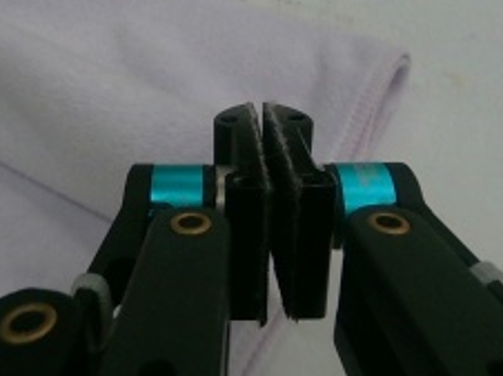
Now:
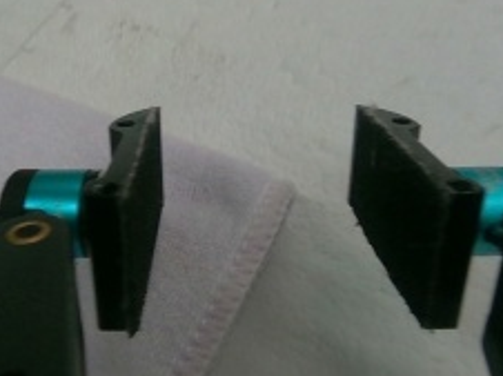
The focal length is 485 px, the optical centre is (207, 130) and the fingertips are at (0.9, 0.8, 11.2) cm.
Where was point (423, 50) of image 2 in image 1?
[482, 21]
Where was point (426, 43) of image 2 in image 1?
[483, 18]
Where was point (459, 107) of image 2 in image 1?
out of view
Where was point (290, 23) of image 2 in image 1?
[393, 4]
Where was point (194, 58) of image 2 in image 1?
[333, 19]
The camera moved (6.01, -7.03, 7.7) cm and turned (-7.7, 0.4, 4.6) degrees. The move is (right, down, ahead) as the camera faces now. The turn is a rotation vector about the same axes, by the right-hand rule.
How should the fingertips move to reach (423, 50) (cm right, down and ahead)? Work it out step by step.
In image 1: (482, 21)
Lens distortion: small
Corrected for the turn = (482, 21) rotated by (7.7, -0.4, -4.6) degrees = (477, -72)
Parallax in y = -72 - 50 = -122 px
Pixels from centre = -72 - 130 = -202 px
Depth = (focal length × move down - pixels from centre × move ahead) / parallax = (485 × (-7.03) - (-202) × 7.7) / (-122) = (-3409.55 - (-1555.4)) / (-122) = -1854.15 / (-122) = 15.2 cm
Right of the camera = (x - centre x) × depth / focal length = (423 - 207) × 15.2 / 485 = 6.8 cm
Down from the camera = (y - centre y) × depth / focal length = (50 - 130) × 15.2 / 485 = -2.5 cm
From the fingertips = (right, down, depth) - fingertips = (6.8, -2.5, 15.2) - (0.9, 0.8, 11.2) = (5.9, -3.3, 4.0) cm
If I closed now, would that point be between the fingertips? no
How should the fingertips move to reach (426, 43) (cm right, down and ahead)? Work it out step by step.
In image 1: (483, 18)
Lens distortion: small
Corrected for the turn = (483, 18) rotated by (7.7, -0.4, -4.6) degrees = (478, -76)
Parallax in y = -76 - 43 = -119 px
Pixels from centre = -76 - 130 = -206 px
Depth = (focal length × move down - pixels from centre × move ahead) / parallax = (485 × (-7.03) - (-206) × 7.7) / (-119) = (-3409.55 - (-1586.2)) / (-119) = -1823.35 / (-119) = 15.3 cm
Right of the camera = (x - centre x) × depth / focal length = (426 - 207) × 15.3 / 485 = 6.9 cm
Down from the camera = (y - centre y) × depth / focal length = (43 - 130) × 15.3 / 485 = -2.7 cm
From the fingertips = (right, down, depth) - fingertips = (6.9, -2.7, 15.3) - (0.9, 0.8, 11.2) = (6.0, -3.5, 4.1) cm
If I closed now, would that point be between the fingertips? no
